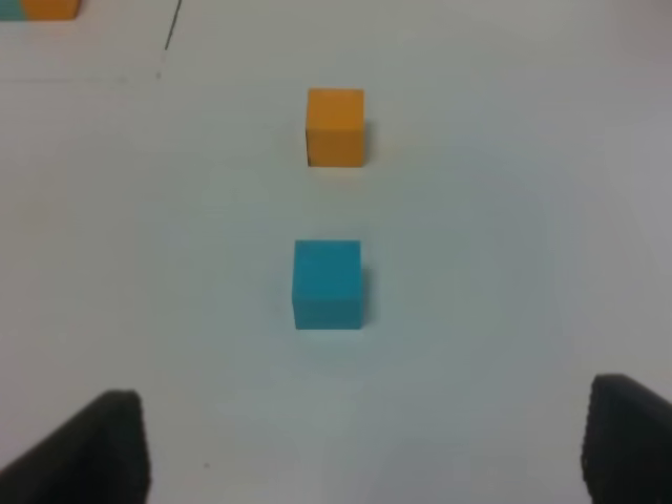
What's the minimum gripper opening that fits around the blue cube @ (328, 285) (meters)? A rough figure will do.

Looks like 0.04 meters.

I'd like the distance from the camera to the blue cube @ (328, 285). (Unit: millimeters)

I'd say 375 millimeters.

